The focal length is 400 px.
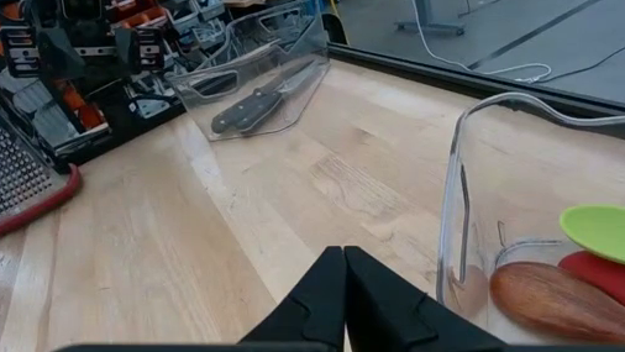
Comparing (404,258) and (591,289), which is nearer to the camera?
(591,289)

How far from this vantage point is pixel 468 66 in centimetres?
257.2

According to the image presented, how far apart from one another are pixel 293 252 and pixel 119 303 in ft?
0.55

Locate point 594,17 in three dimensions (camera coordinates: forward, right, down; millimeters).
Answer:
(2562, 1760, -986)

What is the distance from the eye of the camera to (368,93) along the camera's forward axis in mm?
547

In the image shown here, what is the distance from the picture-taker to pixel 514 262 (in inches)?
9.92

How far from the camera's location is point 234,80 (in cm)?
56.4

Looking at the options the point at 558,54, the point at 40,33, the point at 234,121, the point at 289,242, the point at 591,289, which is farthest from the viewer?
the point at 558,54

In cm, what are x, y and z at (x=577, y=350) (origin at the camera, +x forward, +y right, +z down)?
(3.5, 2.3, 1.5)

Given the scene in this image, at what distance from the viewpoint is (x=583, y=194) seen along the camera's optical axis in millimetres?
291

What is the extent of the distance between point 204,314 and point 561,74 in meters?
2.39

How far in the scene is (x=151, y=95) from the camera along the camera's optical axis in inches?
29.59

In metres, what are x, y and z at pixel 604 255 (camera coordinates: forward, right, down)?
(0.217, 0.159, 0.043)

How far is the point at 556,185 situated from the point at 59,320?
17.41 inches

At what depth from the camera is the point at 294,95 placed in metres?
0.61

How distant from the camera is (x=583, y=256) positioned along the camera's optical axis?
0.785ft

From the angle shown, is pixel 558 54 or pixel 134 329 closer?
pixel 134 329

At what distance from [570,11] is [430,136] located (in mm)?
3049

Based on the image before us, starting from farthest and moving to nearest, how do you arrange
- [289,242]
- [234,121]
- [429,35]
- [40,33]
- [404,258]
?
[429,35] → [234,121] → [40,33] → [289,242] → [404,258]

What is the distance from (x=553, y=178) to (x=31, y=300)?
0.50m

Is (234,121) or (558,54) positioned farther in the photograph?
(558,54)

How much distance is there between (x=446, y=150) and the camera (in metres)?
0.39

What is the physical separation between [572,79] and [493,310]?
7.392 feet
